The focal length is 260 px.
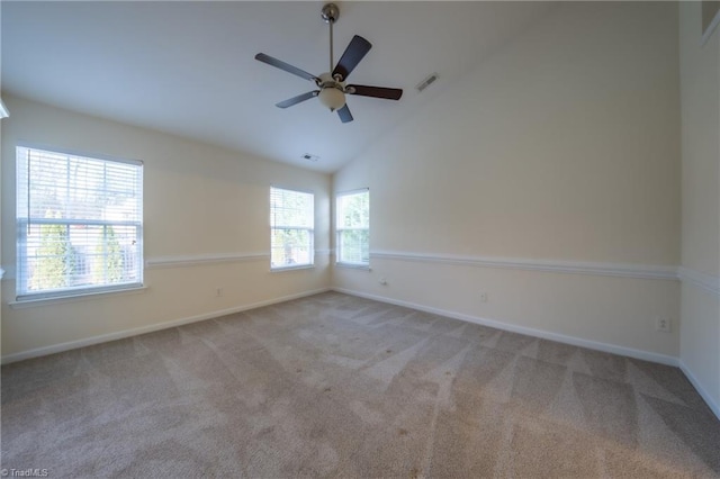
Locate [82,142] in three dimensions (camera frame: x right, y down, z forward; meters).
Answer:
(-2.96, -1.04, 2.75)

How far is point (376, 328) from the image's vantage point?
10.8ft

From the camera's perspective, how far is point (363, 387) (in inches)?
81.2

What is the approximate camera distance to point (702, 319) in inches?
78.7

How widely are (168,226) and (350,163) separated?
10.1ft

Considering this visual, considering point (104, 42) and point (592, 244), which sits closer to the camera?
point (104, 42)

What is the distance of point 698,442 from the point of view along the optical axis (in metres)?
1.53

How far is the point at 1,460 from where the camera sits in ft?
4.66

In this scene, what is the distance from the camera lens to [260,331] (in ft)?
10.5

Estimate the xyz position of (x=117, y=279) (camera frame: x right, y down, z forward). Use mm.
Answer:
(-2830, 466, 3012)

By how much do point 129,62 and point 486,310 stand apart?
4.60 m

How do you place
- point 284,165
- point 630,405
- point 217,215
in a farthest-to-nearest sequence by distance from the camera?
point 284,165, point 217,215, point 630,405

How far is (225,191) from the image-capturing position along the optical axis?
3840 millimetres

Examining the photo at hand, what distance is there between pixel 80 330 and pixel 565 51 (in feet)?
19.7

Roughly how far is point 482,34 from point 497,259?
2.60 metres

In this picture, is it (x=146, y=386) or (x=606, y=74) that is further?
(x=606, y=74)

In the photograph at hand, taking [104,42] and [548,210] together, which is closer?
[104,42]

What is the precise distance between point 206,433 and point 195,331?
195cm

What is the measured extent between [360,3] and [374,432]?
3.35m

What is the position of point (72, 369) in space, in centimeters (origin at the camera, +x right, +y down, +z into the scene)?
(-260, 118, 234)

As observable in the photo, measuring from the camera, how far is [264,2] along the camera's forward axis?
210cm

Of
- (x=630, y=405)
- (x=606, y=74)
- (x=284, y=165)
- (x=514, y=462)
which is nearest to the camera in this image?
(x=514, y=462)

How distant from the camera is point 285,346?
9.11 feet
